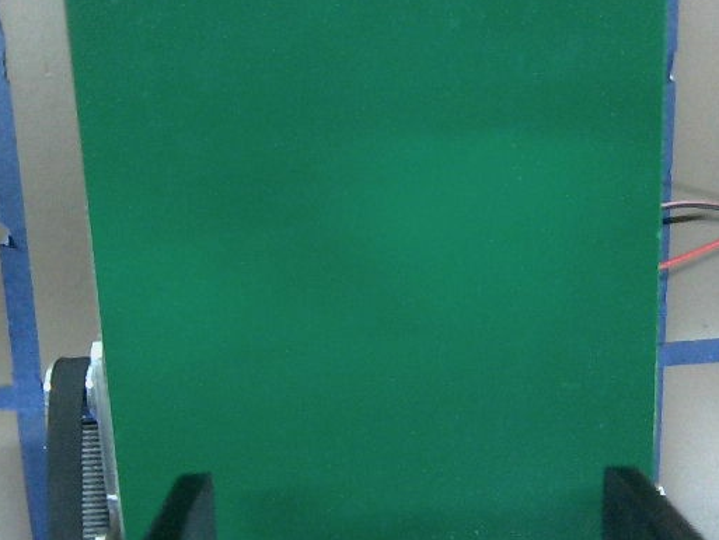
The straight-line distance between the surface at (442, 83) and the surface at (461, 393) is 0.081 meters.
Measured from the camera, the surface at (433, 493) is 0.181 meters away.
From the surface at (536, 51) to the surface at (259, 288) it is 0.091 meters.
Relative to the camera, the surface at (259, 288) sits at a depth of 0.167 meters.
